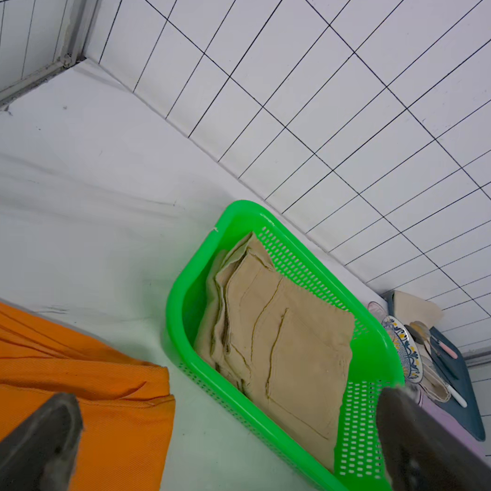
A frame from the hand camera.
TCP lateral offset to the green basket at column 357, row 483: right 3.5 cm
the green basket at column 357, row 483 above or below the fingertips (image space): below
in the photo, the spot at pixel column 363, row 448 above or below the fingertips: below
